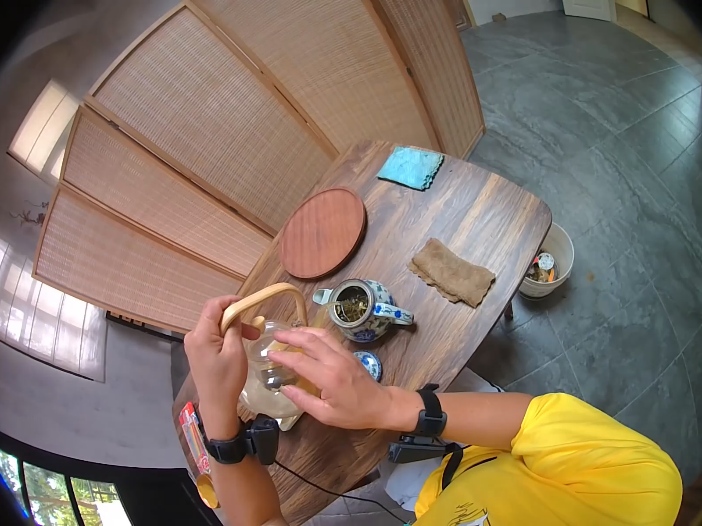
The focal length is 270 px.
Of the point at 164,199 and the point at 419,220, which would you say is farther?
the point at 164,199

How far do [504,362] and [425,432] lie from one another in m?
0.90

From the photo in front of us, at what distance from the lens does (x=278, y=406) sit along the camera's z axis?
1.118ft

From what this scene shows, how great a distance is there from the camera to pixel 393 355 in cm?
45.4

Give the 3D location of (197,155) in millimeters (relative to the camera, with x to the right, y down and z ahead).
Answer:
(-562, -393, 809)

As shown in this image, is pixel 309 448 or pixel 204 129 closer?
pixel 309 448

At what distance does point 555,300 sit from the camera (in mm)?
927

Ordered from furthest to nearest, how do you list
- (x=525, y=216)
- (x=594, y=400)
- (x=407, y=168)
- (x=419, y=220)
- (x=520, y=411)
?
1. (x=594, y=400)
2. (x=407, y=168)
3. (x=419, y=220)
4. (x=525, y=216)
5. (x=520, y=411)

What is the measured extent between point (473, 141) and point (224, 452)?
169.9 cm

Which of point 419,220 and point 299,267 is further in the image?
point 299,267

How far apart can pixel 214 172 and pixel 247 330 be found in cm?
80.4

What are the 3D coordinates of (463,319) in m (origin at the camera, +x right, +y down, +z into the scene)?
(0.189, 0.095, 0.421)

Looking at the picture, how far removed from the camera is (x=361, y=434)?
419 mm

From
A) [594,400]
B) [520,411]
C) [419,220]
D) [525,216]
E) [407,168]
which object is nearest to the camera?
[520,411]

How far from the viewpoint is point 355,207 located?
0.61 meters

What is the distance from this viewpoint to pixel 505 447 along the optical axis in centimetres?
25.9

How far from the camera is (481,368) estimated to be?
3.232ft

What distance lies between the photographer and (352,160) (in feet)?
2.36

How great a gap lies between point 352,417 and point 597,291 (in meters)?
1.24

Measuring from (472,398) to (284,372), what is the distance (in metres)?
0.26

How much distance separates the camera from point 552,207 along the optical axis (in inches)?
41.51

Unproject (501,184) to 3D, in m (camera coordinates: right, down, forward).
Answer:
(0.304, -0.164, 0.472)

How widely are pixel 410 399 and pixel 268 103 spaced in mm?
1107
